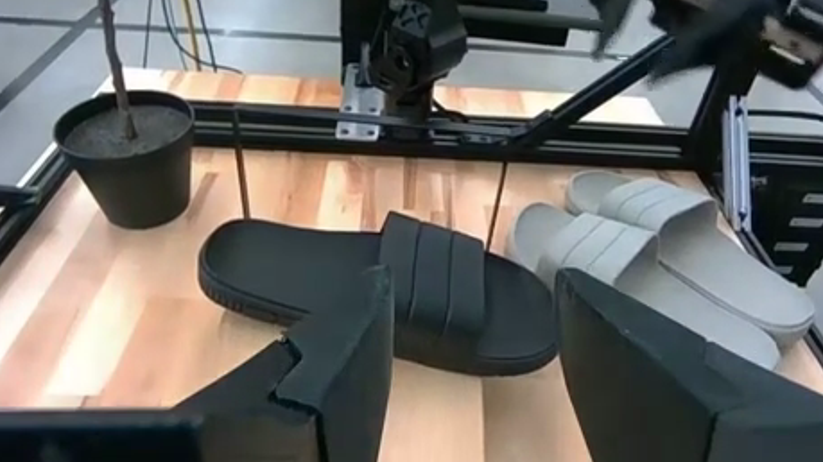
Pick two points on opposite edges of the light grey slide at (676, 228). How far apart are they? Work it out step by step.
True span ≈ 25.0 cm
Endpoints: (590, 172), (813, 316)
Span in the image = sqrt((813 - 590)^2 + (316 - 172)^2) = 265 px
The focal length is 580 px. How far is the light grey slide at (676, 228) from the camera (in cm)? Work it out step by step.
Depth = focal length * true span / span in the image = 580 * 25.0 / 265 = 54.7 cm
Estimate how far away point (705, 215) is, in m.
0.572
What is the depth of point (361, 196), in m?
0.632
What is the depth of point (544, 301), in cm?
43.3
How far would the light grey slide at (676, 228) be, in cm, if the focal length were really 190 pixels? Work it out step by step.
Depth = focal length * true span / span in the image = 190 * 25.0 / 265 = 17.9 cm
